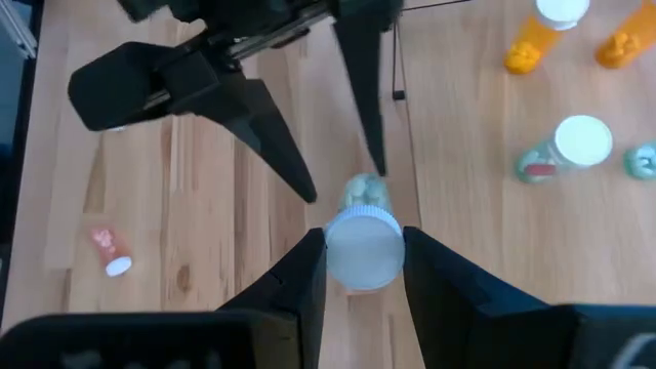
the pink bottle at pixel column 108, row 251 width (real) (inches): 1.4
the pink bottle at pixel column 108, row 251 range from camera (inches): 16.3
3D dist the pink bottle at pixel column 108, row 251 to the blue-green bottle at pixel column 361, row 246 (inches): 17.1
